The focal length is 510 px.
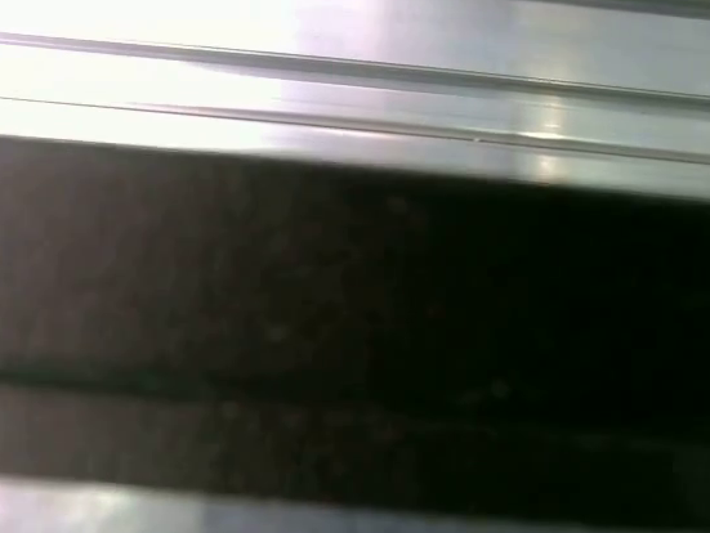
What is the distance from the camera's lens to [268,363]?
0.554 ft

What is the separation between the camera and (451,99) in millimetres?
197

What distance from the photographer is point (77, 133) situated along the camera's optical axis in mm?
194

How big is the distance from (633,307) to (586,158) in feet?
0.208

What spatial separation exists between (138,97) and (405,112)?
0.103 meters

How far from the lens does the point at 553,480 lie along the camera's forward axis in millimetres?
191

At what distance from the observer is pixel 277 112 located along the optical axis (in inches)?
7.76

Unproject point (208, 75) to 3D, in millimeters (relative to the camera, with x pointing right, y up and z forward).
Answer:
(-56, 73, 196)

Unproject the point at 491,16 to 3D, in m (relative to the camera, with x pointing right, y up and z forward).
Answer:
(0.052, 0.096, 0.196)

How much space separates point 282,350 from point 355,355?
0.025 meters

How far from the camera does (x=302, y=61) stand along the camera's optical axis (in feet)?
0.643

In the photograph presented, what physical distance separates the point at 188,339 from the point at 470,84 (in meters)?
0.140

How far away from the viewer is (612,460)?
7.79 inches

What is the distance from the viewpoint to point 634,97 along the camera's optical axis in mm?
198

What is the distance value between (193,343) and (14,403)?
0.201ft

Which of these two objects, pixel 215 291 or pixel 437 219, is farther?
pixel 437 219

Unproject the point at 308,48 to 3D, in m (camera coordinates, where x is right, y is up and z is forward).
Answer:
(-0.018, 0.083, 0.195)

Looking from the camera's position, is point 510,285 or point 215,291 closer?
point 215,291

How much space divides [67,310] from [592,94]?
206 millimetres

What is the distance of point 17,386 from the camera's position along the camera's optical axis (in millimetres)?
166
